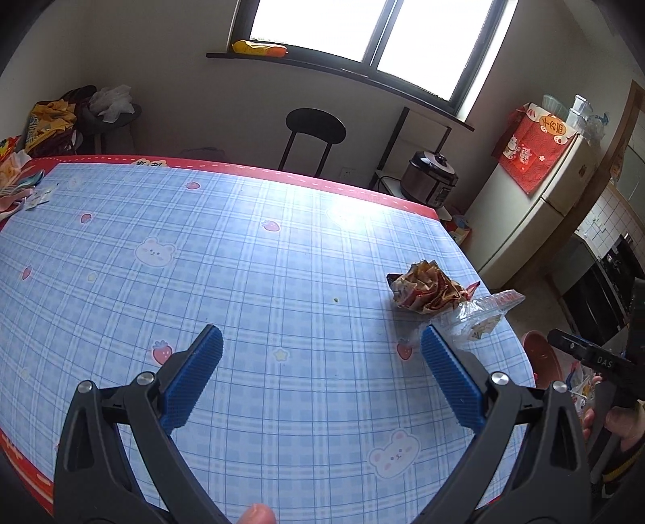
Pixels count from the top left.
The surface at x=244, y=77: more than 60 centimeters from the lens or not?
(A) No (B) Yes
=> B
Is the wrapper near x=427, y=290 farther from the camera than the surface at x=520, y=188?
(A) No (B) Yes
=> A
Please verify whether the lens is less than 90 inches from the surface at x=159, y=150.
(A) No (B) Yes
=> B
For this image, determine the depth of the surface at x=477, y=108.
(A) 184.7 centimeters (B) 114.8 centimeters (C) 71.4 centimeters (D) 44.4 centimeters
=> B
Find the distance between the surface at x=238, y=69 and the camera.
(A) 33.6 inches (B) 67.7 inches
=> A
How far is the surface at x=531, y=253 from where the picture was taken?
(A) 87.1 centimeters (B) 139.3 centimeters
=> B
